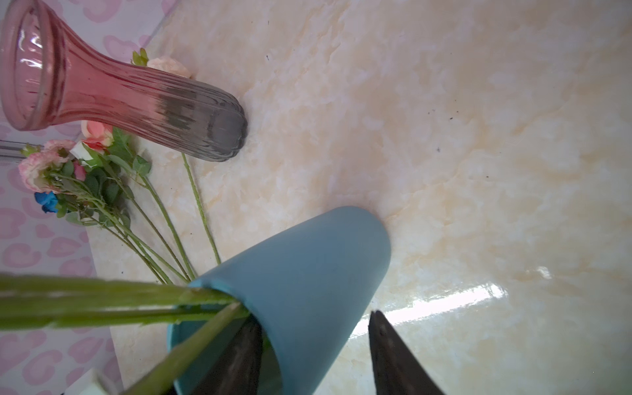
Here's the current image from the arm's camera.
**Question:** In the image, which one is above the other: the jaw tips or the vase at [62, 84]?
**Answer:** The vase at [62, 84]

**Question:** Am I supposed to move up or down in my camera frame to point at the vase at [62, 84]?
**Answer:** Up

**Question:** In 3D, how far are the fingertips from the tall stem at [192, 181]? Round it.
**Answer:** 38 cm

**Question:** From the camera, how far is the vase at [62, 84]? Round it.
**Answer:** 17 cm

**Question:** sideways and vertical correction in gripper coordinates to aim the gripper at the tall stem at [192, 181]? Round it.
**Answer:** Left by 21 cm / down by 7 cm

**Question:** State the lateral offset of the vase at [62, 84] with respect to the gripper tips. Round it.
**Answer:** Left by 19 cm

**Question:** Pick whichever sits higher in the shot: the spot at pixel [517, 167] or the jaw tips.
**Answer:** The spot at pixel [517, 167]

